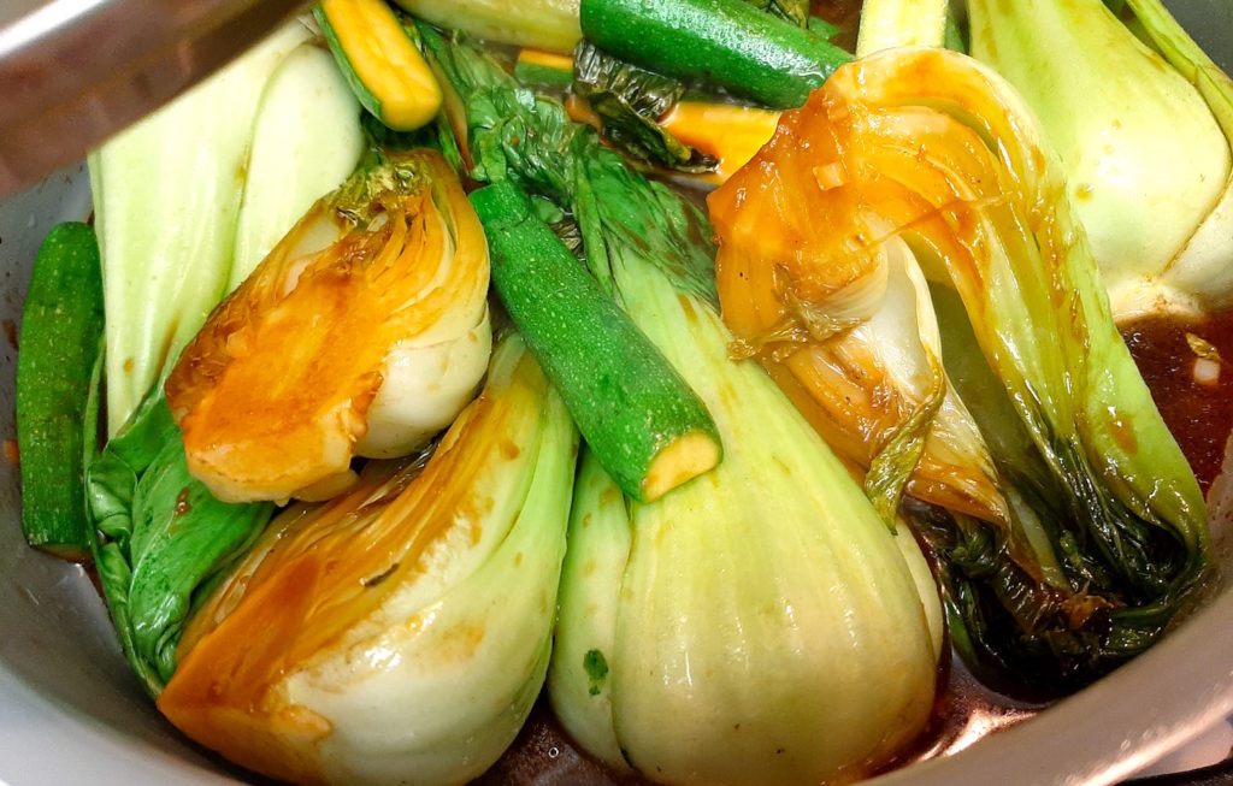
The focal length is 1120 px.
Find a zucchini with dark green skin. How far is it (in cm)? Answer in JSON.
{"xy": [58, 388], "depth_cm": 24.8}
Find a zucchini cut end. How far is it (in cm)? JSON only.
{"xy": [679, 464], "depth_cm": 20.8}
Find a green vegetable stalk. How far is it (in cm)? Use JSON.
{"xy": [204, 202], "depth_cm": 25.0}
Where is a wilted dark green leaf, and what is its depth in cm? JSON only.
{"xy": [633, 108], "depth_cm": 27.9}
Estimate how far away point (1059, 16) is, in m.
0.255
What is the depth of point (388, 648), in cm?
19.1
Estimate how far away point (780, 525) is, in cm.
20.7
